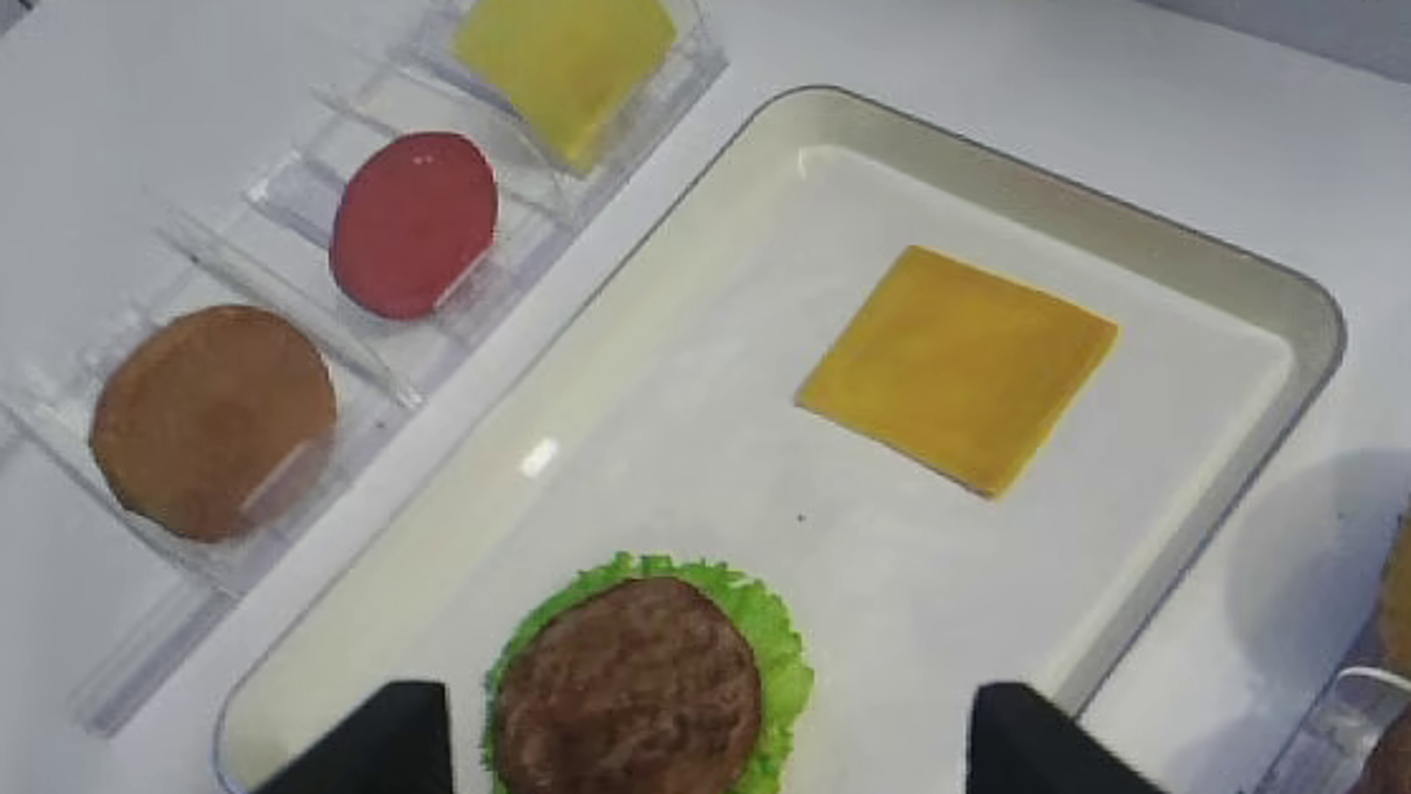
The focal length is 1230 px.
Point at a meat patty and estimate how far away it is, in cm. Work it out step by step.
Location: (630, 706)
Edges: (507, 784), (753, 654)
Span in the image = sqrt((753 - 507)^2 + (784 - 654)^2) = 278 px
Real span: about 8.9 cm
Depth = focal length * real span / span in the image = 1230 * 8.9 / 278 = 39.4 cm
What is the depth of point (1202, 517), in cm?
41.9
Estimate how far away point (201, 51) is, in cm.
70.5
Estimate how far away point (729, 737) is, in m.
0.385
